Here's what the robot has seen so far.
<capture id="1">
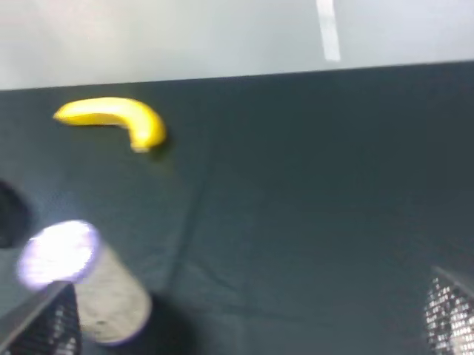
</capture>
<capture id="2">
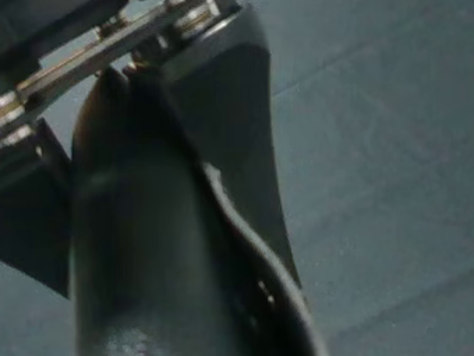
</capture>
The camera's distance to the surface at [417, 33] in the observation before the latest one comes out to 54.9 cm.
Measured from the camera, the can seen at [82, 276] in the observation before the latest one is 32.8 cm away.
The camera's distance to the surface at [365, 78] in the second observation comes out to 58.4 cm.
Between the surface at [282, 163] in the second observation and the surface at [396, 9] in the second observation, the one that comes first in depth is the surface at [282, 163] in the second observation.
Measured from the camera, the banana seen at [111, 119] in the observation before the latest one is 63.9 cm away.
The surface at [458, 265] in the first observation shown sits 39.4 cm from the camera.
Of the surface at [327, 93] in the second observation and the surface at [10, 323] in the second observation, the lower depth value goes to the surface at [10, 323] in the second observation.
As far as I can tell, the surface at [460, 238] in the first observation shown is 41.0 cm from the camera.
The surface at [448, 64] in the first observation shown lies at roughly 56.7 cm from the camera.
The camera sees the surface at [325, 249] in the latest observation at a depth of 47.5 cm.
